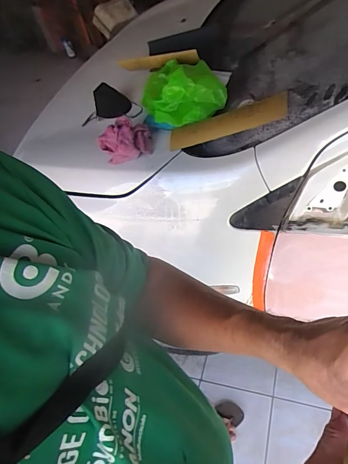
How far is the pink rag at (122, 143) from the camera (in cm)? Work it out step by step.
Opposite edges: (99, 147), (150, 130)
Physical size ≈ 13.1 cm
Apparent size = sqrt((150 - 99)^2 + (147 - 130)^2) = 54 px
Focal length ≈ 340 px
Distance from the camera = focal length * physical size / apparent size = 340 * 13.1 / 54 = 82.5 cm
